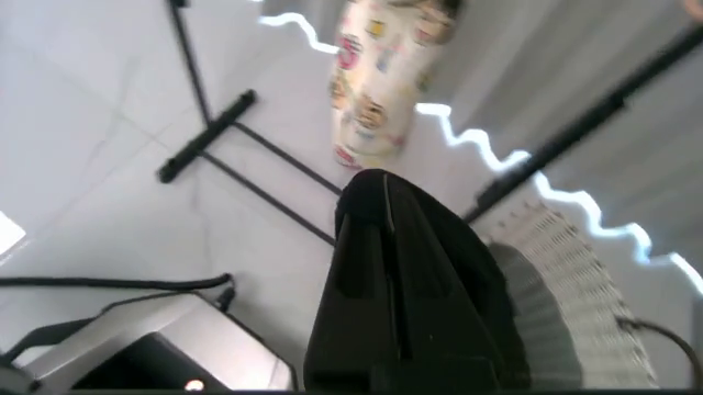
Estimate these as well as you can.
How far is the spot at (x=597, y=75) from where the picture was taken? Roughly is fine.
About 89 cm from the camera.
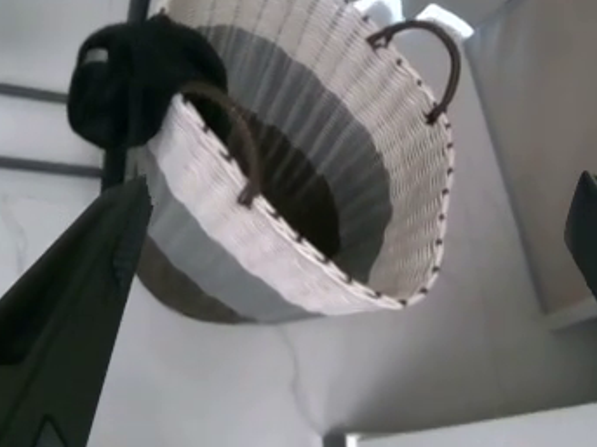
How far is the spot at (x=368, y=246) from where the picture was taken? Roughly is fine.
About 82 cm from the camera.
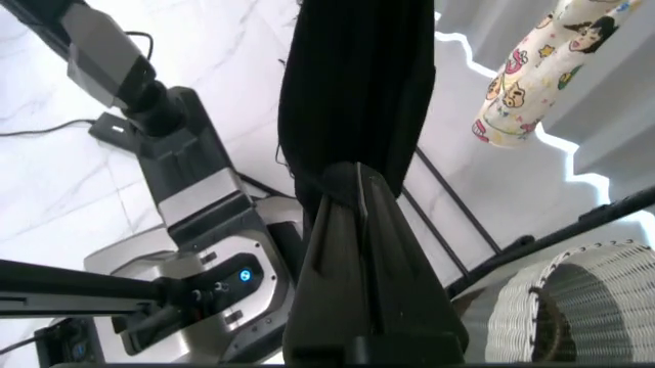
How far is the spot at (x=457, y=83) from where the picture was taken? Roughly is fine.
About 135 cm from the camera.
